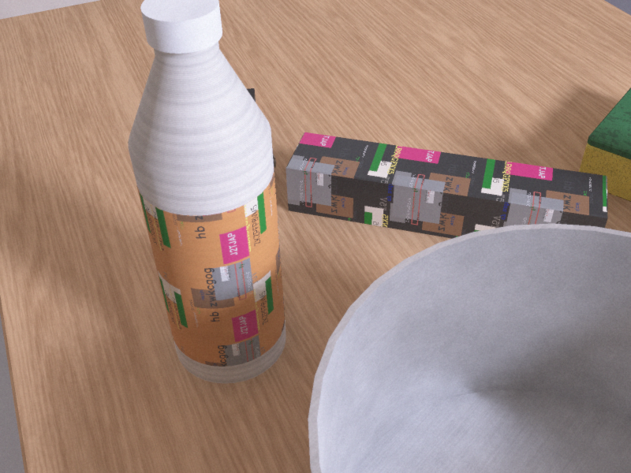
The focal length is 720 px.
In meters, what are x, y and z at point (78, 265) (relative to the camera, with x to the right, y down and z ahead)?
(-0.151, 0.018, 0.462)

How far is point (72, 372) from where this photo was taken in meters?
0.40

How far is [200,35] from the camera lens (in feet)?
0.90

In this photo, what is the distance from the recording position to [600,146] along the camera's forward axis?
486mm

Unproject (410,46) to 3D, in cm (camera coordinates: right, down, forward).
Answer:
(8.8, -17.6, 66.9)

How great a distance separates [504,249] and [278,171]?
9.80 inches

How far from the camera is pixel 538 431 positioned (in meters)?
0.36

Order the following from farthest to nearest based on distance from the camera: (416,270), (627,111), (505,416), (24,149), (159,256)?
(24,149) → (627,111) → (505,416) → (159,256) → (416,270)

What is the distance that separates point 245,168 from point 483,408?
0.18 metres

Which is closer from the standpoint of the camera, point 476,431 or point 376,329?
point 376,329

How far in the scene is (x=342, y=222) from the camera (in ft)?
1.60

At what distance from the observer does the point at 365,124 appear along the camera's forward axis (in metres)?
0.57

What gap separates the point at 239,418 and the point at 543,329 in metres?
0.16

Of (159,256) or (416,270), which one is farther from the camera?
(159,256)

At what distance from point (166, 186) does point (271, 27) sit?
439mm

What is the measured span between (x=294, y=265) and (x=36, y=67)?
0.35 m

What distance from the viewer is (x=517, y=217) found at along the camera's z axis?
446 mm

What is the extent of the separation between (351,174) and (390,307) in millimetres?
178

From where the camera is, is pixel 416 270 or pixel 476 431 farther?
pixel 476 431

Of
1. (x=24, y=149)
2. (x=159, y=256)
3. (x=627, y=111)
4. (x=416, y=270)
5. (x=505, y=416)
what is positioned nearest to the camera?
(x=416, y=270)

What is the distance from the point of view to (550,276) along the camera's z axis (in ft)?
1.07

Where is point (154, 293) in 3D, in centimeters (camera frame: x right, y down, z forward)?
(-9.8, 3.5, 44.2)

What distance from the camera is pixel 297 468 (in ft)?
1.16
